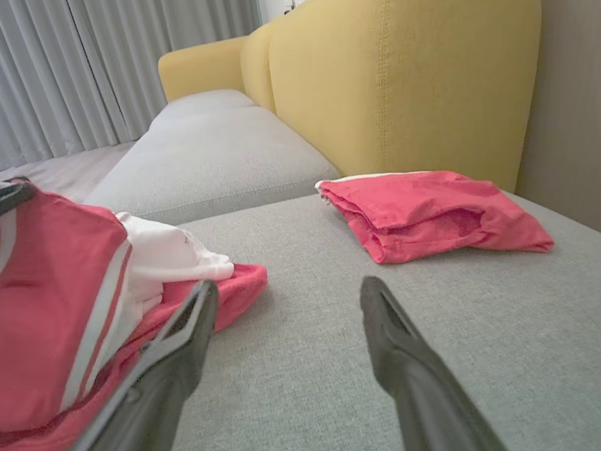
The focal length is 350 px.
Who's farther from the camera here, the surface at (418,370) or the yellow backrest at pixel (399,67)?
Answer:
That would be the yellow backrest at pixel (399,67).
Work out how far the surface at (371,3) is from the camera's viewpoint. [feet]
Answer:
I'd say 1.9 ft.
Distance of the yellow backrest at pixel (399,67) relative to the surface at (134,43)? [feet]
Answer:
Estimated: 11.2 ft.
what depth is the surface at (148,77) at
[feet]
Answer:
Around 11.0 ft.
